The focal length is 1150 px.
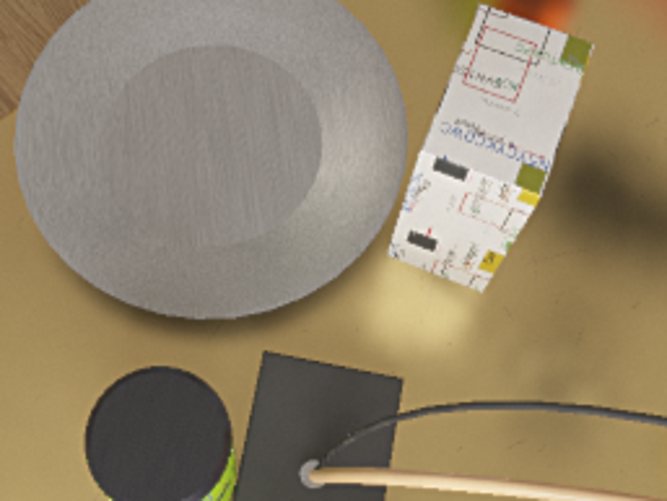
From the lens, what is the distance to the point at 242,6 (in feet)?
2.506

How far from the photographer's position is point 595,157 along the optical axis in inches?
29.83

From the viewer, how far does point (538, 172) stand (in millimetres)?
576

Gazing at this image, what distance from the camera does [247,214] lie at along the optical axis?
72.5cm

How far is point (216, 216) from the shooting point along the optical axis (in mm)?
723

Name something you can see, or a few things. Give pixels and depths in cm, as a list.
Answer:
- box [489, 146]: 57.9 cm
- can [162, 450]: 56.9 cm

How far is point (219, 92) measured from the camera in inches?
29.61
